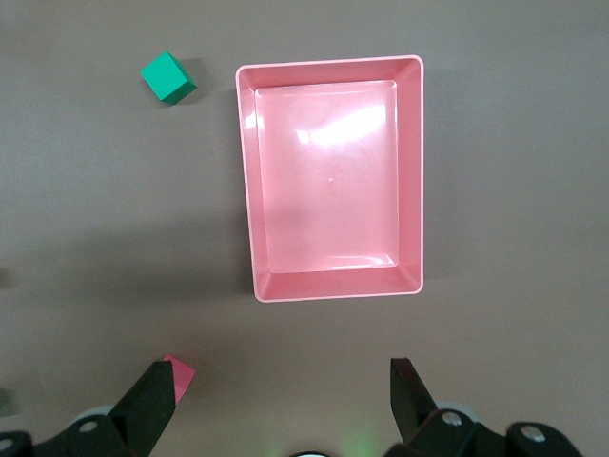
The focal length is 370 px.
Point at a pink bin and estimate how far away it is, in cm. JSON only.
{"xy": [333, 128], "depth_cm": 57.5}
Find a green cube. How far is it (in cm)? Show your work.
Location: (169, 81)
Edges: (153, 90), (183, 67)
Span in pixels = √((183 − 153)² + (90 − 67)²) = 38 px
Actual span ≈ 5.2 cm
Depth = focal length × actual span / span in pixels = 370 × 5.2 / 38 = 50.6 cm
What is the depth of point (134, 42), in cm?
54.8
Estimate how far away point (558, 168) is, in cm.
58.6
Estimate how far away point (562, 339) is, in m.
0.647
